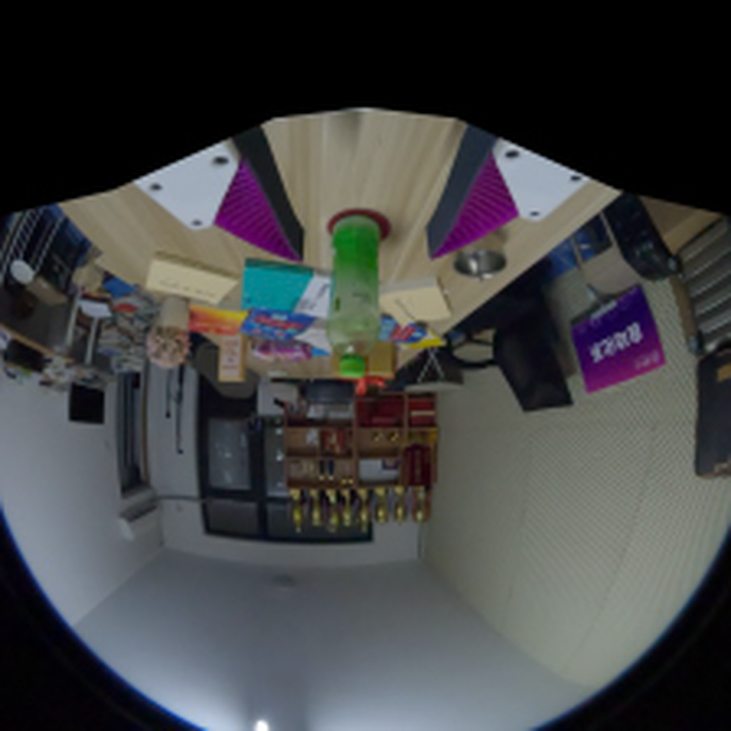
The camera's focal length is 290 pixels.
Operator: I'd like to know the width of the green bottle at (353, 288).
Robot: 2.0 inches.
